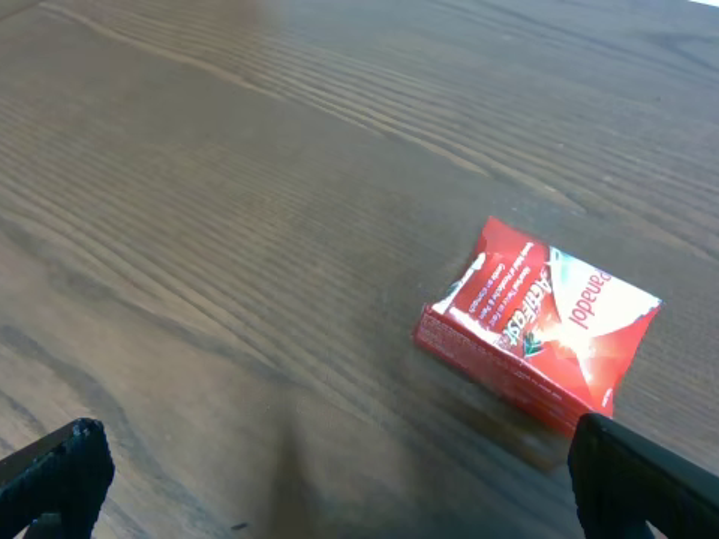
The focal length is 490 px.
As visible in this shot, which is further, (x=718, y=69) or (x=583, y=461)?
(x=718, y=69)

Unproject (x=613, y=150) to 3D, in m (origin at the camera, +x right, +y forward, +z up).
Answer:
(0.170, 0.337, 0.080)

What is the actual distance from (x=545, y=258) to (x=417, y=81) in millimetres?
210

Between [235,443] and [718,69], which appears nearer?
[235,443]

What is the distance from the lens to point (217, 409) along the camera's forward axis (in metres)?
0.212

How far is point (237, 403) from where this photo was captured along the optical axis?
214 mm

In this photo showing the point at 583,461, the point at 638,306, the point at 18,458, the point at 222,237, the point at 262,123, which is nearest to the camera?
the point at 18,458

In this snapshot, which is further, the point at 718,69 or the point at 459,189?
the point at 718,69

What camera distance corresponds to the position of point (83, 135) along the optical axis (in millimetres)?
320

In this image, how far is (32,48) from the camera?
385 millimetres

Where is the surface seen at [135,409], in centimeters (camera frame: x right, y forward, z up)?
(-10.0, 20.9, -6.2)

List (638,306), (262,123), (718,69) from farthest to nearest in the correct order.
(718,69)
(262,123)
(638,306)

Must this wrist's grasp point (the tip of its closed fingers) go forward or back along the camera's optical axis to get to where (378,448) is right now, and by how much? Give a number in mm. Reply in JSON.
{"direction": "forward", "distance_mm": 111}

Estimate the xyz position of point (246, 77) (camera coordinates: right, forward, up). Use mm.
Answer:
(-88, 371, 149)

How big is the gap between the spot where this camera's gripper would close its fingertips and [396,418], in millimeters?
126

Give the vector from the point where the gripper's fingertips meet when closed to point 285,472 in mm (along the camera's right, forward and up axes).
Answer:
(-23, 103, -50)

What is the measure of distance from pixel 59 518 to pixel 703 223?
0.342 meters

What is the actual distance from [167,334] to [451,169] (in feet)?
0.653

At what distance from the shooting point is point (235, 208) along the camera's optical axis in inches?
11.28

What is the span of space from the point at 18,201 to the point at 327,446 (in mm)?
238

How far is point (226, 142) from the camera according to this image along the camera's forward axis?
1.059 feet

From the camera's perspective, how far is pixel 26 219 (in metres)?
0.273

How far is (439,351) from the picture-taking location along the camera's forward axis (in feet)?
0.746

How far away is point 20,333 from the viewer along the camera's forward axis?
228 mm

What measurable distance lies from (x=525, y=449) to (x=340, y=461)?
7.8 cm

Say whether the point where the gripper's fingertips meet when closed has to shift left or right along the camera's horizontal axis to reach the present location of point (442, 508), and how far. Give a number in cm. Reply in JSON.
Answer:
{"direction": "right", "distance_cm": 4.0}

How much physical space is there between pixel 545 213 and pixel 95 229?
265mm
